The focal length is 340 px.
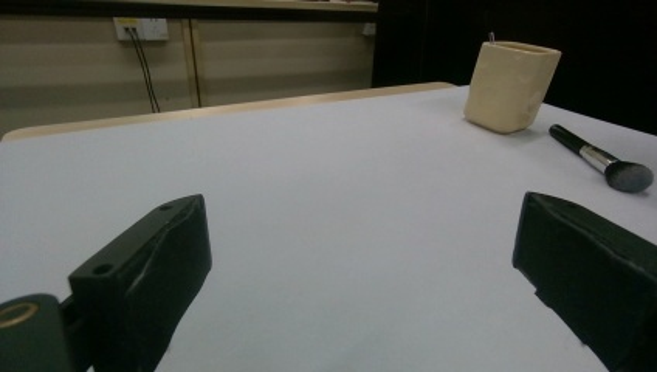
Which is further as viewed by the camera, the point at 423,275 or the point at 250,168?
the point at 250,168

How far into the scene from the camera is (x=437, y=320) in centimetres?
19.6

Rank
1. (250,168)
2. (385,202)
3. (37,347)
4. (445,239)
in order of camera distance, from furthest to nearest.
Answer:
(250,168)
(385,202)
(445,239)
(37,347)

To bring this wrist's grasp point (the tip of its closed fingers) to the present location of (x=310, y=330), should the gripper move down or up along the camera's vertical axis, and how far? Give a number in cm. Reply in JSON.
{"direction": "down", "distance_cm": 7.1}

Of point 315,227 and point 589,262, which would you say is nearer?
point 589,262

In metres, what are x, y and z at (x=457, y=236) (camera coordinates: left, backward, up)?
(-0.101, -0.264, -0.039)

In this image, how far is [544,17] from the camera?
103.0cm

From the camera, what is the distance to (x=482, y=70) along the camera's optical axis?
1.480 ft

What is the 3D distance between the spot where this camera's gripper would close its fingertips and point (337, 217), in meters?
0.160

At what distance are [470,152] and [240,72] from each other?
4.397 ft

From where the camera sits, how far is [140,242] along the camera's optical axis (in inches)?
2.68

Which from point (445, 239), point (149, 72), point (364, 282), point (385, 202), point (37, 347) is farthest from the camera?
point (149, 72)

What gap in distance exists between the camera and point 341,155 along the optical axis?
36.7 cm

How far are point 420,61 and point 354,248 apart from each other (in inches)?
58.58

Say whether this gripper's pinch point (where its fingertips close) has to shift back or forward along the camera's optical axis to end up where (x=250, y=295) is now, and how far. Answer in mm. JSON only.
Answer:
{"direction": "forward", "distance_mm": 86}

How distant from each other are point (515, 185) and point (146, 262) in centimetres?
36.0

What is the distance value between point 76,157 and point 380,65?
1356 millimetres

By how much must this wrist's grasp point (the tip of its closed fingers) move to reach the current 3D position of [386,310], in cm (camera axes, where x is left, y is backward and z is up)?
(-2.4, -8.5, -6.6)

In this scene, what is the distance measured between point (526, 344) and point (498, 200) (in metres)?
0.156

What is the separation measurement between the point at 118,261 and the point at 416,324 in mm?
171

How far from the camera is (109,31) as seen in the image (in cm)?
115.6

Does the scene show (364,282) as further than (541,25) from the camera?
No

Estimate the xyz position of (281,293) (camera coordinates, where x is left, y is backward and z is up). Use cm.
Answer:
(2.9, -20.2, -6.5)

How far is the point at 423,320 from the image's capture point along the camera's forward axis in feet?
0.640

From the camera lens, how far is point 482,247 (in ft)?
0.839

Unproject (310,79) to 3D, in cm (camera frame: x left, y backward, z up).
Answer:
(9.4, -172.7, 54.7)

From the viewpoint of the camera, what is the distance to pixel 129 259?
6.2 cm
